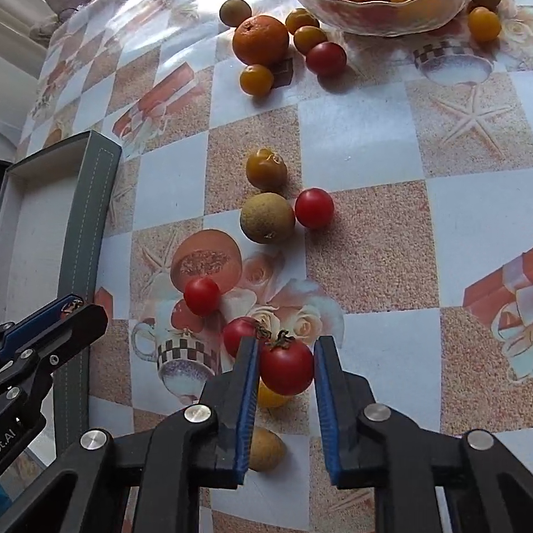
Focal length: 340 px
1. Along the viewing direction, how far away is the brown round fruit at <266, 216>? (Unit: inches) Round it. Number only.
7
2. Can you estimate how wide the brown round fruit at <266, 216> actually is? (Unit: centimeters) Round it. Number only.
3
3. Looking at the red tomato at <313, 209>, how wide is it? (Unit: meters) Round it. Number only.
0.02
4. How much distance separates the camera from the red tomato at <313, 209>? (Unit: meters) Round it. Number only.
0.16
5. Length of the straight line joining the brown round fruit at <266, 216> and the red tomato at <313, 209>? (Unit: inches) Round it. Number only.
1
